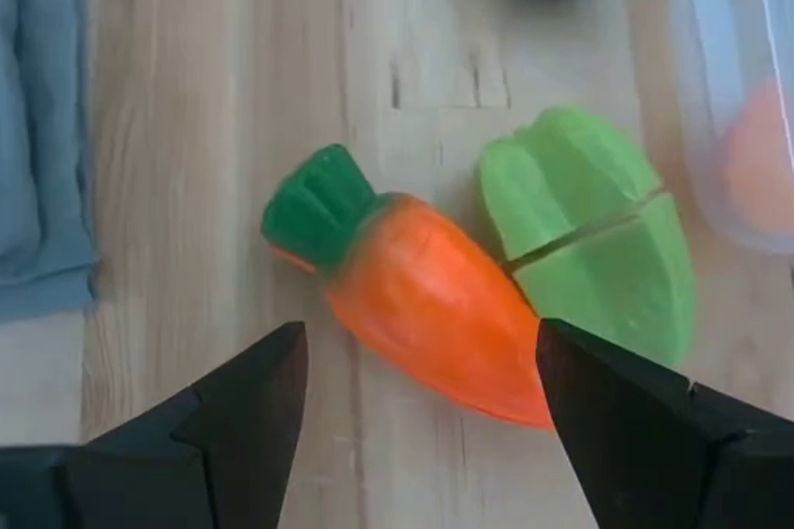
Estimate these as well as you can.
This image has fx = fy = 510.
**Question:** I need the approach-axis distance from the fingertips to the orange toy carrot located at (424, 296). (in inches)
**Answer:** 0.4

